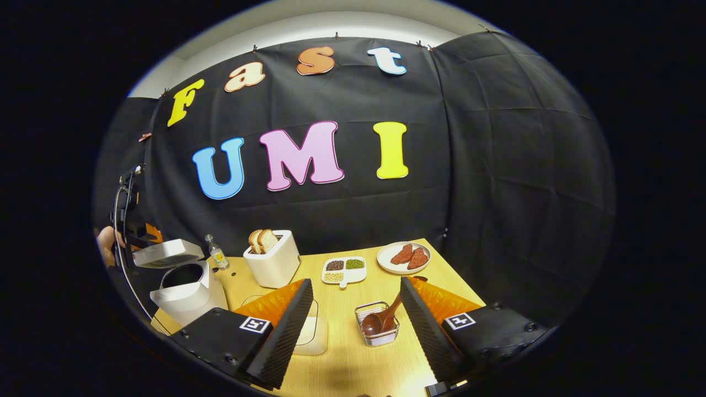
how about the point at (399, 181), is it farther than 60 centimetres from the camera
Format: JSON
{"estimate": true}
